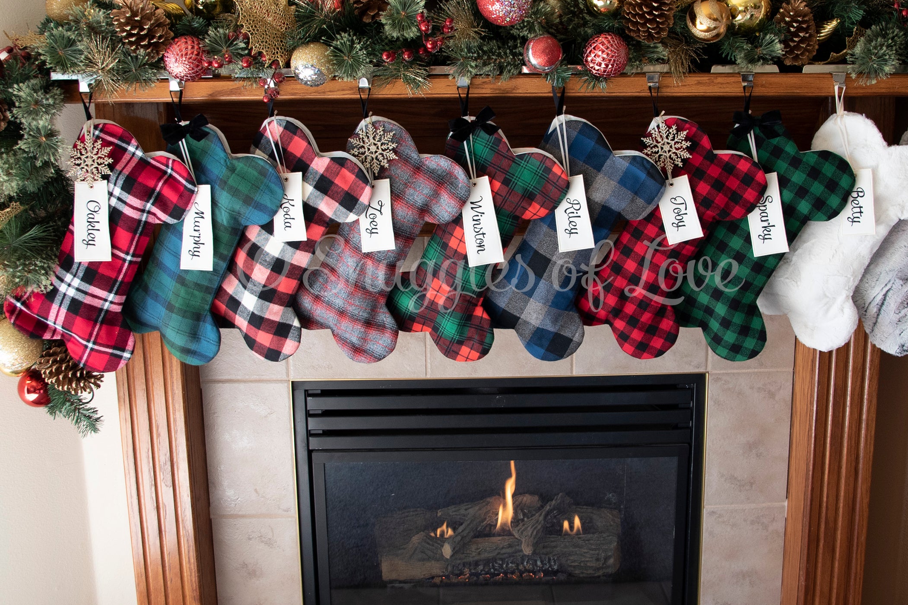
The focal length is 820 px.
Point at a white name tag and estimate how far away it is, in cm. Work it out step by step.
Location: (481, 225)
Endpoints: (478, 177), (484, 264)
Size in pixels = √((484 − 478)² + (264 − 177)²) = 87 px
Real size ≈ 14.9 cm
Distance from the camera = focal length × real size / size in pixels = 820 × 14.9 / 87 = 140.4 cm
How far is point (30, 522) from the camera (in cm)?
160.9
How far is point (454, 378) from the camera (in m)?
1.71
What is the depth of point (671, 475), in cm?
179.2
